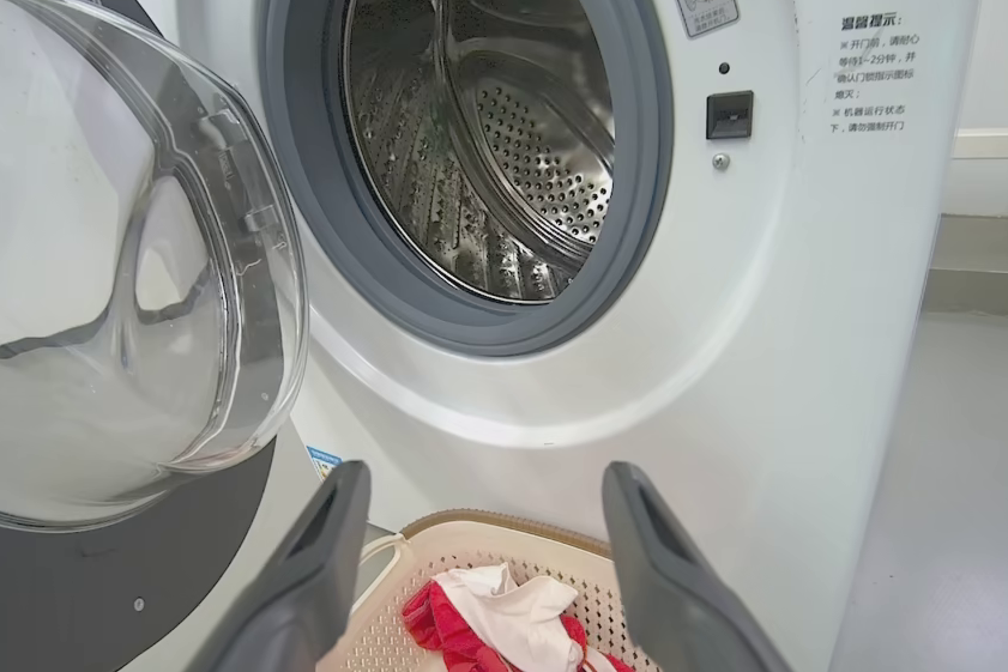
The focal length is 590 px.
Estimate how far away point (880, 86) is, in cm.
23.7
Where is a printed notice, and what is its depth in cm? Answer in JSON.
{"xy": [875, 62], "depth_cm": 23.4}
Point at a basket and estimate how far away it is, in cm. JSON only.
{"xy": [459, 538], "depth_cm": 56.6}
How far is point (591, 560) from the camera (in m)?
0.50
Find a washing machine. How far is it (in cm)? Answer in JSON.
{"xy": [614, 248], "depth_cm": 36.1}
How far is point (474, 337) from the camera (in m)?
0.48
